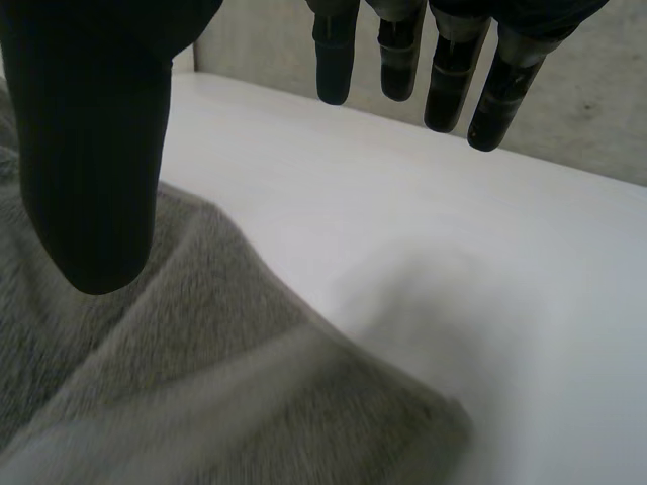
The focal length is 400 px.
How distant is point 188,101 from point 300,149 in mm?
284

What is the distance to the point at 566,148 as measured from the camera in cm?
53.8

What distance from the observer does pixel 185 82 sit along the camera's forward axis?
0.81m

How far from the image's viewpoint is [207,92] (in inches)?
29.98

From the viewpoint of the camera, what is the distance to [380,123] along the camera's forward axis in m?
0.65

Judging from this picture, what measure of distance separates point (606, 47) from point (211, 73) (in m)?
0.74

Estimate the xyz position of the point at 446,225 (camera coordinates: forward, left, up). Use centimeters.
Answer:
(40.5, -12.8, 1.4)

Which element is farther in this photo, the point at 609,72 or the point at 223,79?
the point at 223,79

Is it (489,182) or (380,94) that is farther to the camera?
(380,94)

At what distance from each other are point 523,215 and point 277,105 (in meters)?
0.46

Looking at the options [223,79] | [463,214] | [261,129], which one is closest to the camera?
[463,214]

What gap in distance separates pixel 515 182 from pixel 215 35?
0.70 metres

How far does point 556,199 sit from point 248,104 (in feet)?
1.67

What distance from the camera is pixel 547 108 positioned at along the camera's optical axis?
536 mm

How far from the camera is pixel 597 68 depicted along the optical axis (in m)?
0.49

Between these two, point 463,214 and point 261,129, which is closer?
point 463,214

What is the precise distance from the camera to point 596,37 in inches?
18.78

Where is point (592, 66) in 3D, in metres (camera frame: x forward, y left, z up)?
(0.489, -0.339, 0.215)

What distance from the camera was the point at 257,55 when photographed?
0.81 metres

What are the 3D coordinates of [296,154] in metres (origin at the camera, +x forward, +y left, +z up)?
(0.535, 0.031, 0.114)

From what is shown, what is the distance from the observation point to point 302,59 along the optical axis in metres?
0.74

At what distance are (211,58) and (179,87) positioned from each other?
16.1cm

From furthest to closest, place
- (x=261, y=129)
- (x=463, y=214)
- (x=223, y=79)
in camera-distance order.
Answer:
(x=223, y=79), (x=261, y=129), (x=463, y=214)
